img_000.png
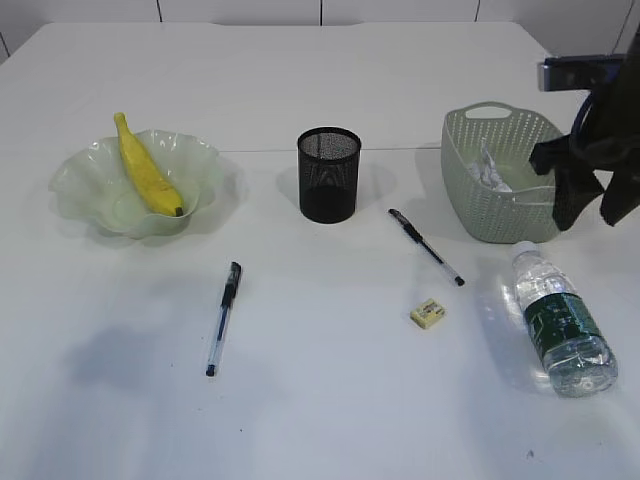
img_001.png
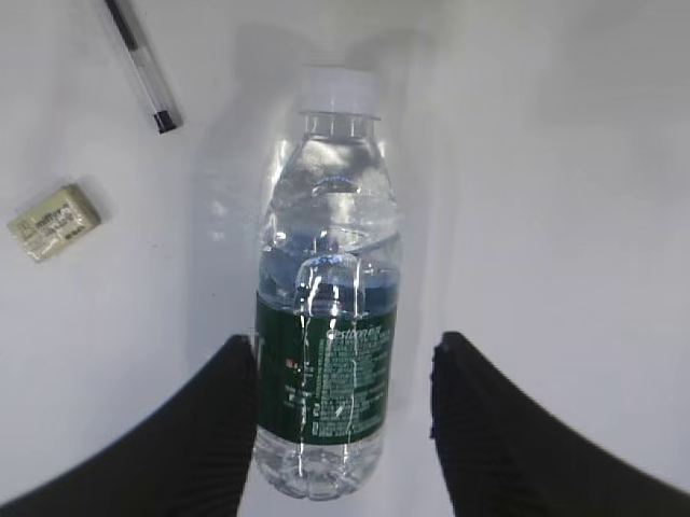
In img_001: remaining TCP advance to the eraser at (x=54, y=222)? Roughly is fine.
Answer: Around 5 inches
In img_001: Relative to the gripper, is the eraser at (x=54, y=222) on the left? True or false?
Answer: True
